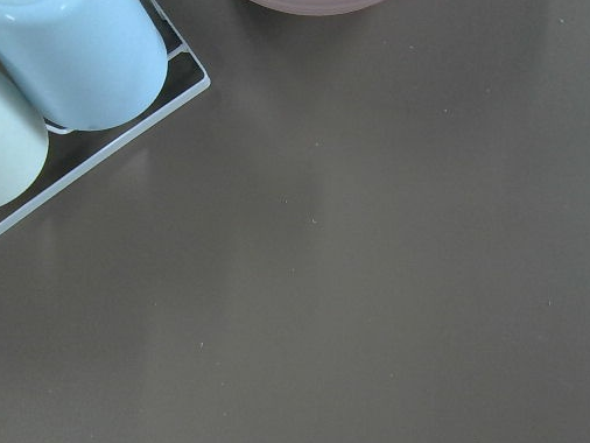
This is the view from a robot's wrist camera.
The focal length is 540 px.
Camera distance of the point at (297, 219) in centimeters? Tell me briefly.
It's roughly 36 cm from the lens.

For this image, determine the depth of the point at (252, 247). Measure in centimeters. Tell me briefly.
The camera is 36 cm from the point at (252, 247).

Give me the depth of the point at (35, 414). Measure in centimeters. Tell me briefly.
About 36 cm from the camera.

Depth to the point at (88, 12), please. Measure in centimeters. Tell me briefly.
Its depth is about 23 cm.

Find the distance between the point at (571, 248) and the camera. Measure in centimeters. Tell me briefly.
Looks like 36 cm.

